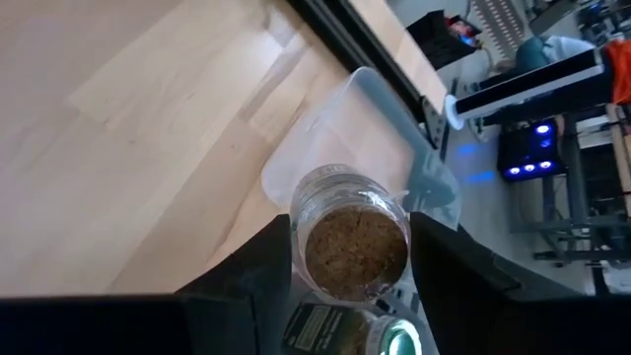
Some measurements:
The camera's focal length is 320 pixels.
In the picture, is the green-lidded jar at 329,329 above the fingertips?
no
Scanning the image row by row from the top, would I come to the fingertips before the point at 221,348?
yes
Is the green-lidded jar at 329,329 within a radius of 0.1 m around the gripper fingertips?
no
